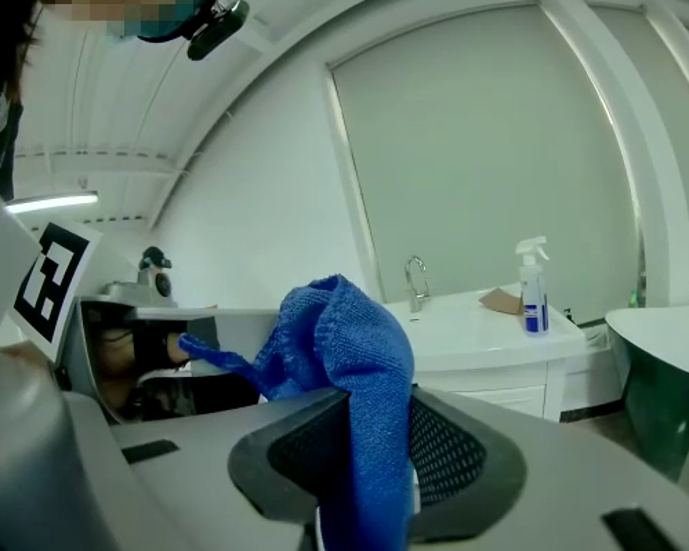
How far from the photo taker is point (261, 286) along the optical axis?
1621mm

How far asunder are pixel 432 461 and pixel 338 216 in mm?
1174

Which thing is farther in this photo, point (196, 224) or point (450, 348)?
point (196, 224)

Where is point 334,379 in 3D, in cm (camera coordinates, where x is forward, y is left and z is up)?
(9.5, 0.6, -5.0)

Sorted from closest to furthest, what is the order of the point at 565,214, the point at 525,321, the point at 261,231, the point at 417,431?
the point at 417,431, the point at 525,321, the point at 565,214, the point at 261,231

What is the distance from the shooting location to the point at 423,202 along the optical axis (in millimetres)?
1070

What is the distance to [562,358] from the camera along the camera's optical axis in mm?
286

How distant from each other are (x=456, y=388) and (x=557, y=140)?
130.1 cm

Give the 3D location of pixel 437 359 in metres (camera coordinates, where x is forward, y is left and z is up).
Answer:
(0.451, -0.221, -0.207)

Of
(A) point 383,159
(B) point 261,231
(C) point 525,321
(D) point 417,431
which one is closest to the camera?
(D) point 417,431

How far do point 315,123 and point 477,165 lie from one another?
1.001 meters

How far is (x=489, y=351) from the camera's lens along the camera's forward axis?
0.382 meters

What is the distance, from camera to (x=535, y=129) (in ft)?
2.232

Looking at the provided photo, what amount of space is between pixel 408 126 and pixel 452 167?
37.5 centimetres

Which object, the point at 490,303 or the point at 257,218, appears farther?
the point at 257,218

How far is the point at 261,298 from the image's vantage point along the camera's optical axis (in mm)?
1643

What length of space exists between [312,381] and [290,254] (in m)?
1.351

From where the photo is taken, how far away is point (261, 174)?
147.5 cm

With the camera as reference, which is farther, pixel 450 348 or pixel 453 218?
pixel 453 218

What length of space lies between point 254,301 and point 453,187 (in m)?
1.661

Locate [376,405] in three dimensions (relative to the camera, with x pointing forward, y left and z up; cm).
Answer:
(8.5, -1.3, -6.0)

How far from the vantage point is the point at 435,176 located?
3.316 ft

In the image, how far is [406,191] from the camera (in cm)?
110.8
